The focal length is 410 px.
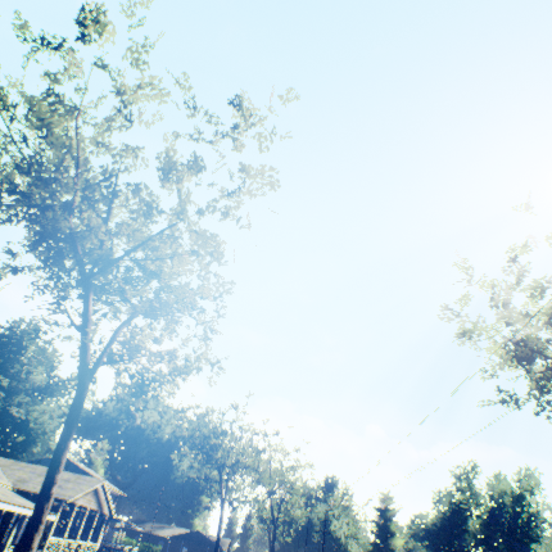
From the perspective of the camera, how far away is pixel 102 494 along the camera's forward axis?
110ft

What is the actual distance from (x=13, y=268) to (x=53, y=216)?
5.25 meters

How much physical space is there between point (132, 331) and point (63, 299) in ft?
20.8

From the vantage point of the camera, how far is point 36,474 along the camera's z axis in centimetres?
3067

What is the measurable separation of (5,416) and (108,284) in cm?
5114

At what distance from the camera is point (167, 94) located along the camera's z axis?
17209mm

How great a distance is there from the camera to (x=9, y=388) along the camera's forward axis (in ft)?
198

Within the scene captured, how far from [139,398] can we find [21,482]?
16022mm

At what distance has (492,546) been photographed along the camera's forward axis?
253 ft

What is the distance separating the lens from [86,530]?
48.1 m

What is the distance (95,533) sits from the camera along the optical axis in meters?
50.4

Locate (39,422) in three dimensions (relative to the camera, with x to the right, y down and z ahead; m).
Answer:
(-35.60, 22.15, 57.49)

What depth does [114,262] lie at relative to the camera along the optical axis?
17.9 meters

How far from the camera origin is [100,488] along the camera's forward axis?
33146 mm

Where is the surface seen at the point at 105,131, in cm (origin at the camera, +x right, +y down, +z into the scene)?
(-779, -646, 1852)

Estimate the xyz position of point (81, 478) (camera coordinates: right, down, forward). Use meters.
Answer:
(-16.24, 16.87, 31.88)

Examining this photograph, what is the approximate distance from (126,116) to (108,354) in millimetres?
10594
